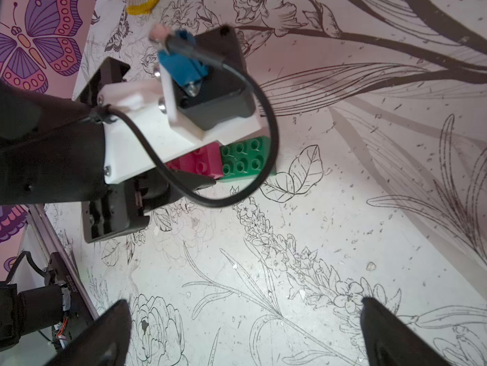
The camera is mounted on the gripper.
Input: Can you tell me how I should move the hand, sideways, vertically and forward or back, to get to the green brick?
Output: 0.2 cm to the left / 0.9 cm up / 13.8 cm forward.
